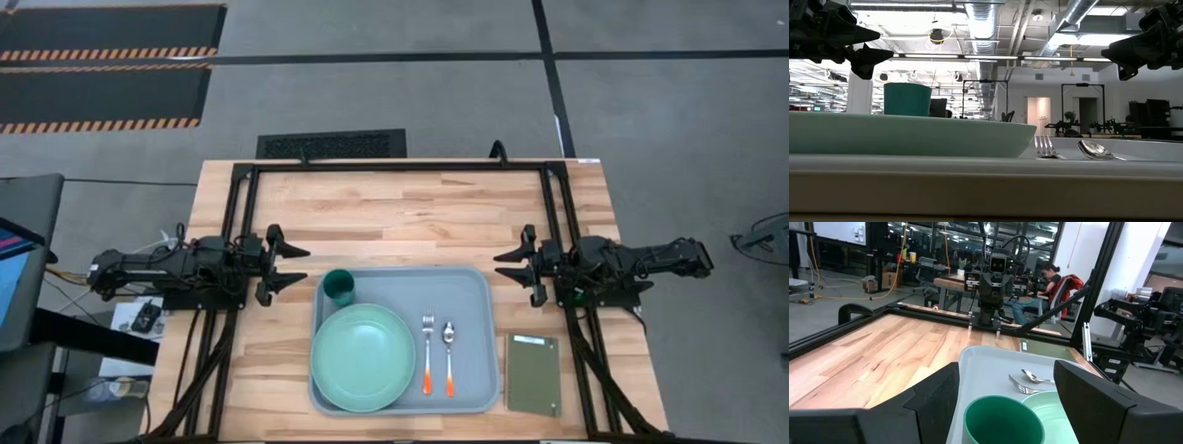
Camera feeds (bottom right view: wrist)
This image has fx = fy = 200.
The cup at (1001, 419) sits 5.7 in from the gripper's fingertips.
